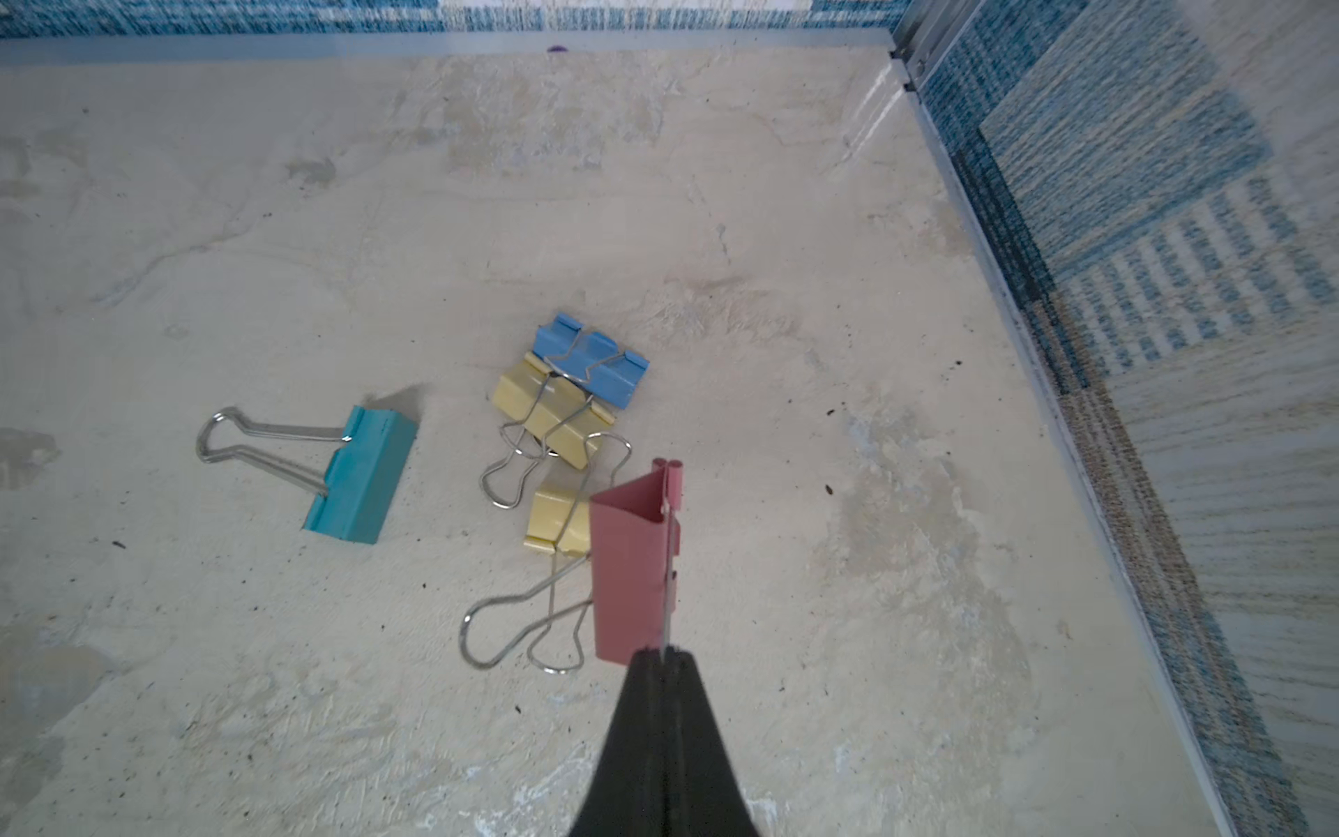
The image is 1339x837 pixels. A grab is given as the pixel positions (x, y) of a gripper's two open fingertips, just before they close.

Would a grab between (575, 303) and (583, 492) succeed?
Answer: No

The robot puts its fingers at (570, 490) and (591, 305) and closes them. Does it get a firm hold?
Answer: No

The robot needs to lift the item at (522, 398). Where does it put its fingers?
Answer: [[503, 354], [646, 421]]

